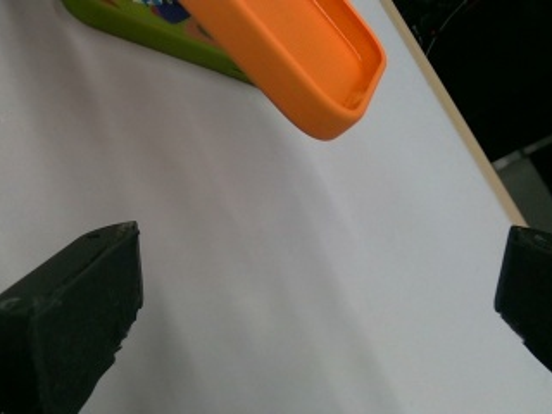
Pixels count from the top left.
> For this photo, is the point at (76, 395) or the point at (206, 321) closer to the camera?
the point at (76, 395)
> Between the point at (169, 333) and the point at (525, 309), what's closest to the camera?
the point at (525, 309)
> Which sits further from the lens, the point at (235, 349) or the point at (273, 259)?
the point at (273, 259)
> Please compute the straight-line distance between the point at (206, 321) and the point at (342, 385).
around 7.4 centimetres
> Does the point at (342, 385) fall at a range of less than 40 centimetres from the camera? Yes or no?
yes
